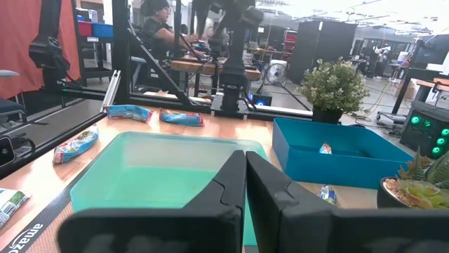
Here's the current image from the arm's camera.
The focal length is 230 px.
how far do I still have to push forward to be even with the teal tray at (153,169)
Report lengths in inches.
10.9 inches
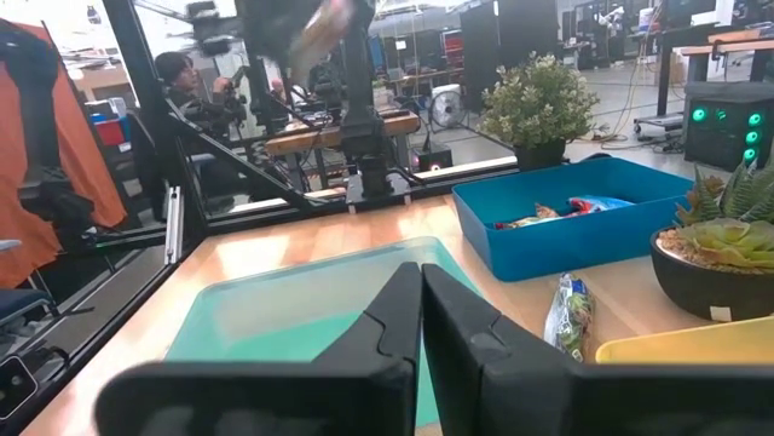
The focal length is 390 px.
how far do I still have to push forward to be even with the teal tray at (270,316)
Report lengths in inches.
11.3 inches
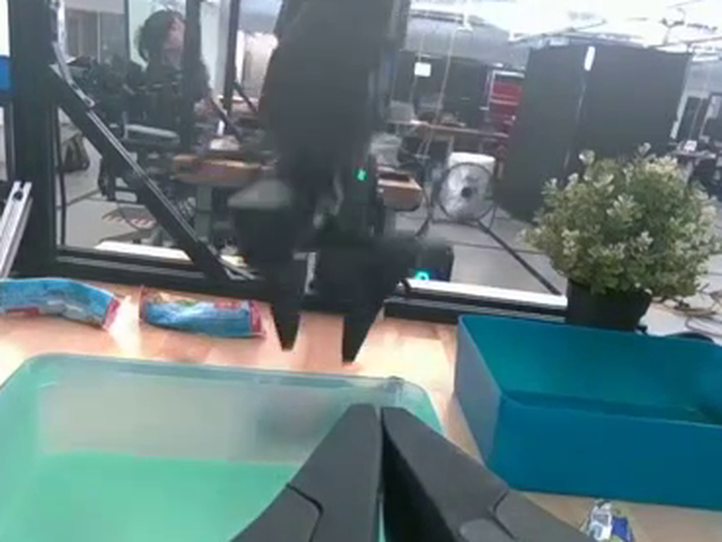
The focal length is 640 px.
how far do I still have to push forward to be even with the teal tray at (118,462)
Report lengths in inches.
10.6 inches
